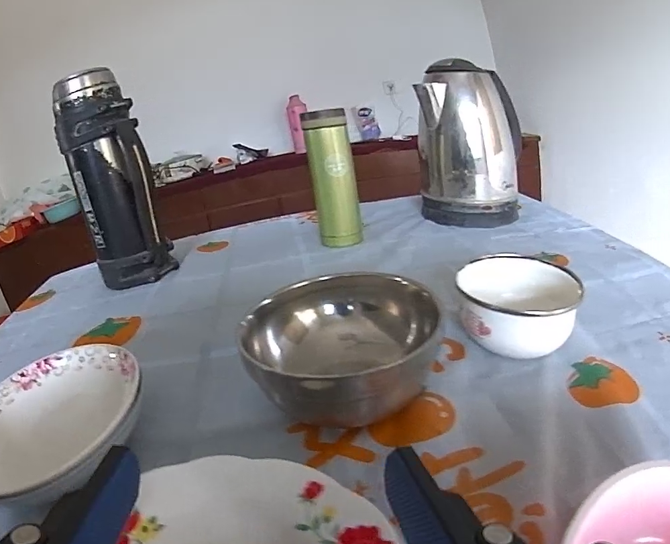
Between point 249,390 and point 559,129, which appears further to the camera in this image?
point 559,129

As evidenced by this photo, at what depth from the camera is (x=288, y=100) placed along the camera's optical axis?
7.910ft

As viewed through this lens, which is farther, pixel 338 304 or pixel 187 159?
pixel 187 159

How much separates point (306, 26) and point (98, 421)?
2606mm

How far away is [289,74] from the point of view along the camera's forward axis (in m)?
2.35

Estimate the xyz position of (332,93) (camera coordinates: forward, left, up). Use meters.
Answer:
(2.430, -0.028, 1.128)

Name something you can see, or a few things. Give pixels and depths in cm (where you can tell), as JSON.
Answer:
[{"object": "steel bowl", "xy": [338, 347], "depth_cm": 27.0}, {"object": "white enamel bowl", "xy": [518, 306]}]

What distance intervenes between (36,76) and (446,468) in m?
3.15

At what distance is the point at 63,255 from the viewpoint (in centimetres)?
211.7

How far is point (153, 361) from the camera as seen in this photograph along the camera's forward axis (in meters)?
0.34

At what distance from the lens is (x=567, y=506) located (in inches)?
6.32

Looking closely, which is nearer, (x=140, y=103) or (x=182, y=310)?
(x=182, y=310)

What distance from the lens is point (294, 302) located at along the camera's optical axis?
0.970 feet

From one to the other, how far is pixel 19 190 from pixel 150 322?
9.365ft

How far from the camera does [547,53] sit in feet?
6.12

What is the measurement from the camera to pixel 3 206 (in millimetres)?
2195

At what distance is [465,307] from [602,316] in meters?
0.16

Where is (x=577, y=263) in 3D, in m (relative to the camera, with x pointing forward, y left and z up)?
(0.429, -0.290, 0.023)
